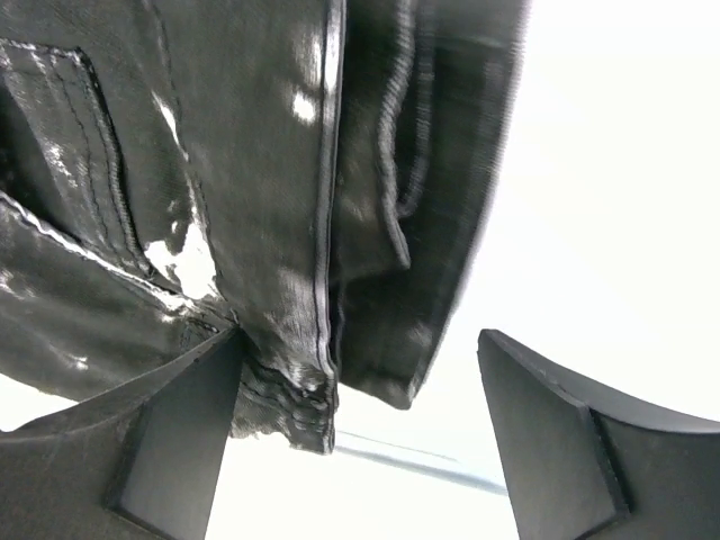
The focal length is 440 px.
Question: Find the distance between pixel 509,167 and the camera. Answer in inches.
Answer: 5.0 inches

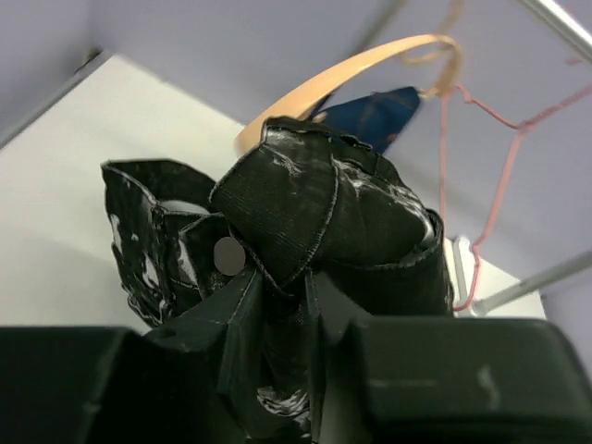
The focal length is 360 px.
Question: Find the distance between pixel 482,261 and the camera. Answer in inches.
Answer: 32.6 inches

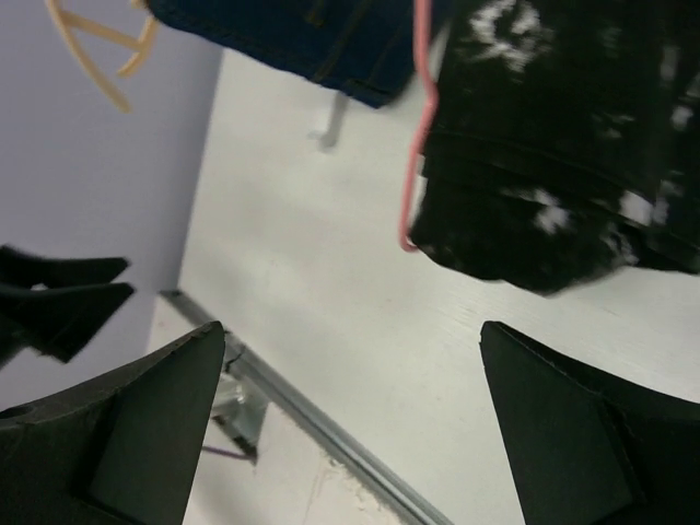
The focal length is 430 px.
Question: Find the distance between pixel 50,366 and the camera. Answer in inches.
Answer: 31.3 inches

